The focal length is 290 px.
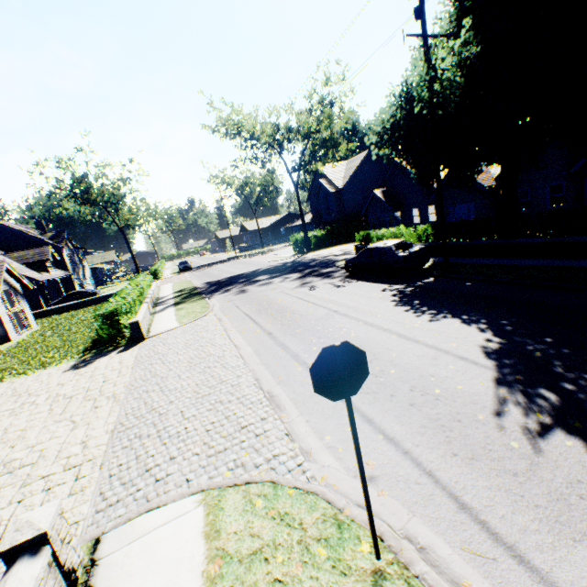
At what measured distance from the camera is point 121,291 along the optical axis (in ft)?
58.0

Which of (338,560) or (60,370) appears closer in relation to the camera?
(338,560)

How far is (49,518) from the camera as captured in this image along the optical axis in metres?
3.18

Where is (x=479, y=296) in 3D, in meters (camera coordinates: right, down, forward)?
(6.03, 0.10, 9.53)

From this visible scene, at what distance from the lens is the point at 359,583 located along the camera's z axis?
109 inches

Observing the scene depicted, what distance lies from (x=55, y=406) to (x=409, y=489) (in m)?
9.35

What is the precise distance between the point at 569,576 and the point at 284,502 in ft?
9.20

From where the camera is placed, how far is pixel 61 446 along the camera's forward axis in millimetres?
6254

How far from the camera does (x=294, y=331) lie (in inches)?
392

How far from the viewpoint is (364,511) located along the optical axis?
342cm

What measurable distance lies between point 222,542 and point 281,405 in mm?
2664

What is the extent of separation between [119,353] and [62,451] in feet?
20.5

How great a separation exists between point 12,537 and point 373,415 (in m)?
4.76

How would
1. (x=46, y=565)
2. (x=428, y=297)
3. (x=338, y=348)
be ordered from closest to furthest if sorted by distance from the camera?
(x=338, y=348), (x=46, y=565), (x=428, y=297)

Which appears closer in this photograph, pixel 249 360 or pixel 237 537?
pixel 237 537

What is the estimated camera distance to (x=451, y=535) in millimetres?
3088

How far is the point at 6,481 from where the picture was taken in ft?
18.0

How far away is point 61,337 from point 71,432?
13.3 meters

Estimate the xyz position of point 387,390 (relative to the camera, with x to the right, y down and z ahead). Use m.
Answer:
(1.83, 1.88, 5.70)

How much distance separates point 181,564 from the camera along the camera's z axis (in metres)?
3.28

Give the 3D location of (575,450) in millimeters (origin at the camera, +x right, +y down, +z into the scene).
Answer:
(3557, 1984, 3701)

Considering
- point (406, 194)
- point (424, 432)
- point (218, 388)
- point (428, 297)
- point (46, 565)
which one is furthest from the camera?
point (406, 194)

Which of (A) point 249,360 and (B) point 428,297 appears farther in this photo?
(B) point 428,297
